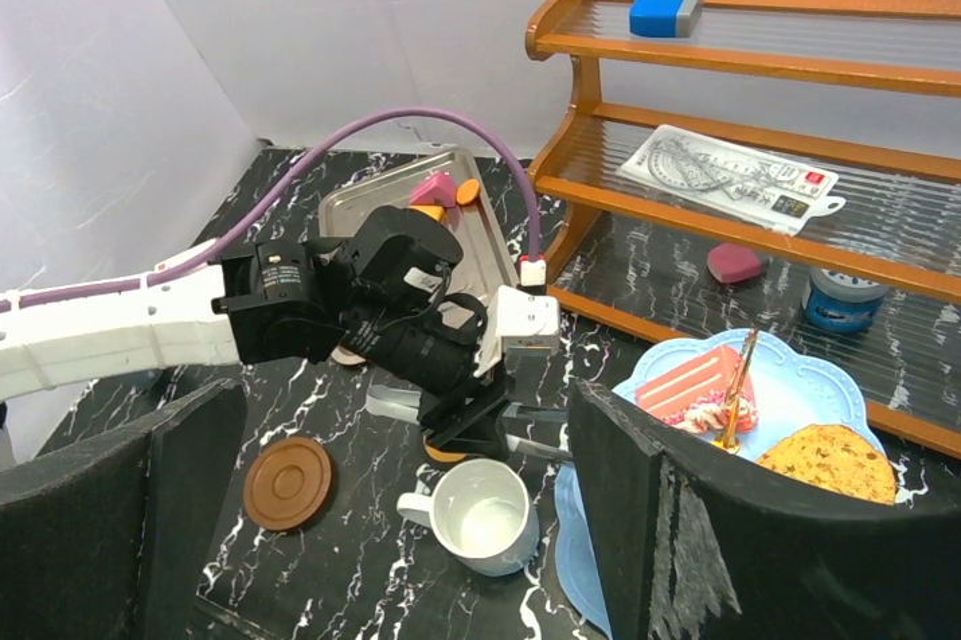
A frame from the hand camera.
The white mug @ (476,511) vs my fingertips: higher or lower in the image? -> lower
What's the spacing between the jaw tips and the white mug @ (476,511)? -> about 0.436 metres
